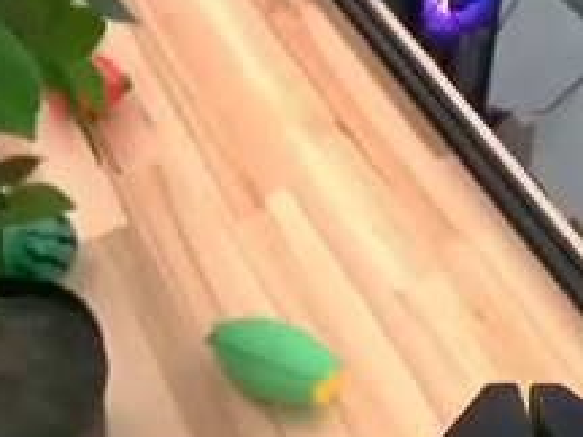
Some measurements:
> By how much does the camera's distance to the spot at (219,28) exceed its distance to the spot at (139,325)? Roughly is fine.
20 cm
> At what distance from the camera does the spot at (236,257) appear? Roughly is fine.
65 cm
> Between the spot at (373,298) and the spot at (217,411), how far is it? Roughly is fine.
13 cm
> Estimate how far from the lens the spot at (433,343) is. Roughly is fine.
59 cm
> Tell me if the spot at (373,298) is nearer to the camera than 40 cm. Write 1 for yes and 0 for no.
0
